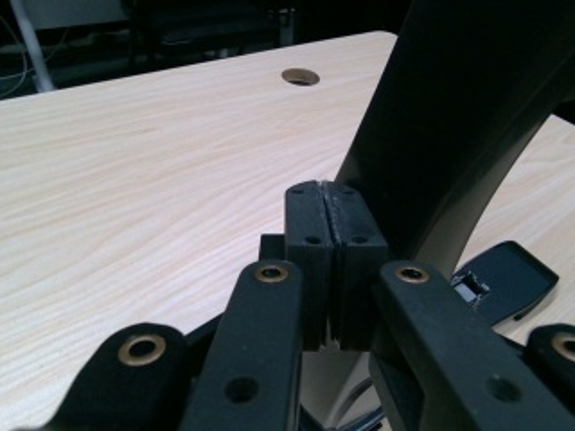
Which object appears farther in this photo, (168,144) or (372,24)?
(372,24)

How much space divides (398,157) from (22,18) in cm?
163.0

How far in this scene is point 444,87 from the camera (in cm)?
8.2

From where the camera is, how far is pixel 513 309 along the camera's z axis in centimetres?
25.7

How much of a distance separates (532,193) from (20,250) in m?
0.444

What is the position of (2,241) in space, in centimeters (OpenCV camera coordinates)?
(-19.8, 1.8, 27.0)

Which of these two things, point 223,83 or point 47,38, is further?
point 47,38

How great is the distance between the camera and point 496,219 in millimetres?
346

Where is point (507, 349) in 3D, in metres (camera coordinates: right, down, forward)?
(0.032, 0.019, 0.055)

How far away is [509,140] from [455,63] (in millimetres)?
20

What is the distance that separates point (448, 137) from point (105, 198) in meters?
0.288

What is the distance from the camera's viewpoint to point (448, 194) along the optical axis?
0.294ft

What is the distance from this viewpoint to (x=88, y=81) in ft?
5.220

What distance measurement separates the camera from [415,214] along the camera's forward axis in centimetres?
9.6

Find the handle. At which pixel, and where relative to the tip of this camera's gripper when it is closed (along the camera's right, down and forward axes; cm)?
(468,126), offset (2.6, -2.5, -3.1)

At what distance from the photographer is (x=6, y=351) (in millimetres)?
218

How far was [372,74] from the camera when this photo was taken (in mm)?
540
